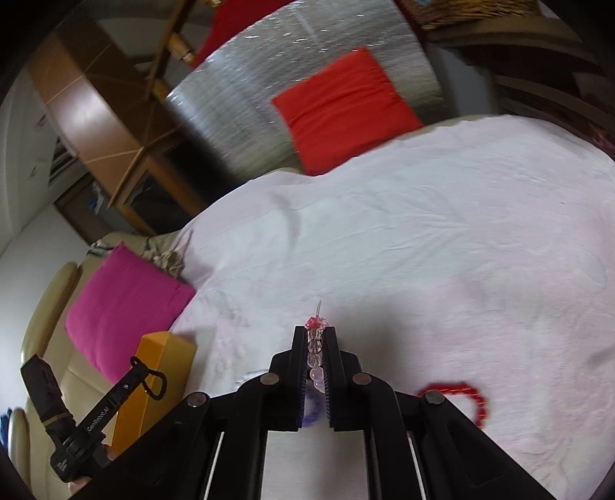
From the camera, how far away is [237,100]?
0.72 meters

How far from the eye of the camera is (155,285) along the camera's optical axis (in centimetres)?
54.5

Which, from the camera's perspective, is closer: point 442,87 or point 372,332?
point 372,332

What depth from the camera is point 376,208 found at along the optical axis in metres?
0.35

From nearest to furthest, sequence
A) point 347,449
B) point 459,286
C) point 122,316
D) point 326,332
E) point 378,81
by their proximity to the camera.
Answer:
point 326,332 → point 347,449 → point 459,286 → point 122,316 → point 378,81

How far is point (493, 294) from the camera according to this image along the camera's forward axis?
169 mm

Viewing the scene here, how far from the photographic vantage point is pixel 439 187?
298 mm

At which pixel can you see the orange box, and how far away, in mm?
(175, 360), 339 mm

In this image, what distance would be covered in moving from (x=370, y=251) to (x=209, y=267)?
49.8 cm

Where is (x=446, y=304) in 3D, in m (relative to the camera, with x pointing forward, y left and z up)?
(0.192, -0.126, -0.031)

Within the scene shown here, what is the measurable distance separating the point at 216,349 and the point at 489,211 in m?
0.44

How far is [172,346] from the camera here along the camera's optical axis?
1.126ft

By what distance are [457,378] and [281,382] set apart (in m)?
0.15

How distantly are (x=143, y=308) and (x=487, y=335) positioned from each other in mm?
685

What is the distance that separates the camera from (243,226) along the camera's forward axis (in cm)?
56.0

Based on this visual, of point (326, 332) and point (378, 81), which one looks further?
point (378, 81)

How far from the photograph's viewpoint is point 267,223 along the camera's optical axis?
20.23 inches

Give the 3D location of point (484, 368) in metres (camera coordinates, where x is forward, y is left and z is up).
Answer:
(0.140, -0.138, -0.078)

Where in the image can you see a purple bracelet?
(314, 412)
